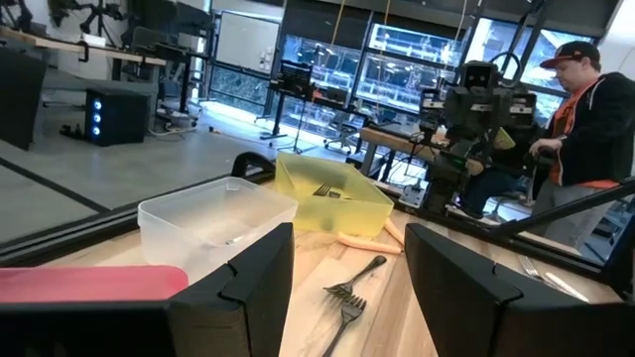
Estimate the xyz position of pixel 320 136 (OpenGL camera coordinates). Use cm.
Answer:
(0.2, 64.5, -458.7)

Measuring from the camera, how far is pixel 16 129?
2562mm

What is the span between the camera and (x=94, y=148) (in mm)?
2859

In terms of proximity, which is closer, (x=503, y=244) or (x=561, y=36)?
(x=503, y=244)

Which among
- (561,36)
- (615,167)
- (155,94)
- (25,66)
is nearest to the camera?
(615,167)

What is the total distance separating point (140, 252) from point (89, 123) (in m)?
3.189

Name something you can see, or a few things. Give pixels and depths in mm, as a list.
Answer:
- person (585, 118): 1641 mm

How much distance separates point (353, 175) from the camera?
2.482 ft

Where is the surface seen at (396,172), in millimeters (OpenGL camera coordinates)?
(702, 89, -2991)

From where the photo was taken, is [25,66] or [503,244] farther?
[25,66]

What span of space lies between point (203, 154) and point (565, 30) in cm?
446.8

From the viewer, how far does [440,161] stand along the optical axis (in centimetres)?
70.4

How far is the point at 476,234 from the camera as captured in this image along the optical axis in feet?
2.313

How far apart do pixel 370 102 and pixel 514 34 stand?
1.900 metres

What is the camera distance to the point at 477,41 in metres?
4.067

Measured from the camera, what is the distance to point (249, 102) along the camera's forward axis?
5.118 metres

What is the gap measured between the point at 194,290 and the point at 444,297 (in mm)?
58

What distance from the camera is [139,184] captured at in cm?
239.6
